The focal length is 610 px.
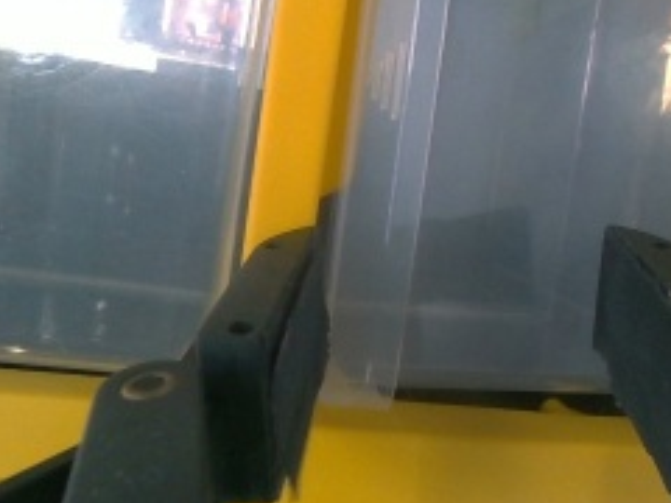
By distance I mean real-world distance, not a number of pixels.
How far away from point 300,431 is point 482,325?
0.052 m

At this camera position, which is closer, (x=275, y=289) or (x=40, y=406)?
(x=275, y=289)

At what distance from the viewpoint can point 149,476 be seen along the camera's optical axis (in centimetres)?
5.1

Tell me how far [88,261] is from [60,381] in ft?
0.063

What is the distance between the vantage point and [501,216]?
4.47 inches

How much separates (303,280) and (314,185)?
3.2 centimetres

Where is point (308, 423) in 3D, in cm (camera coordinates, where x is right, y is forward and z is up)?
(-0.3, 8.0, -2.2)

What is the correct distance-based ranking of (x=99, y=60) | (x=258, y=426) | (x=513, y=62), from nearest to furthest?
(x=258, y=426), (x=99, y=60), (x=513, y=62)

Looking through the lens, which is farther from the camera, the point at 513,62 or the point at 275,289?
the point at 513,62

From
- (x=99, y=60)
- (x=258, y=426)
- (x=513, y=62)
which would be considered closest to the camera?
(x=258, y=426)

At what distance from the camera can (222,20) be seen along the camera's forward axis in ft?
0.310

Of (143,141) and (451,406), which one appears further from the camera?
(451,406)

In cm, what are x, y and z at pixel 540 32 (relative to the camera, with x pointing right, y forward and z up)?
(3.9, 11.0, 4.2)

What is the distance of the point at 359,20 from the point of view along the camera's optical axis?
0.104 m

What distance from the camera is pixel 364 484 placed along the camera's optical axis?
0.353 feet

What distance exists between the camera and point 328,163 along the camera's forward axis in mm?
107

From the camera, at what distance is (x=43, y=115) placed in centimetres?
8.9

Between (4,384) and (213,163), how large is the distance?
5.0 cm

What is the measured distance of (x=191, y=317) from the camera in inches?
3.73

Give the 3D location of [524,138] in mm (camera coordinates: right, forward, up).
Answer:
(36, 112, 22)

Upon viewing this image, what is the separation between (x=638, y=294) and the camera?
8.2 centimetres

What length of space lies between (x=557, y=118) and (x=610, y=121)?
0.011 m
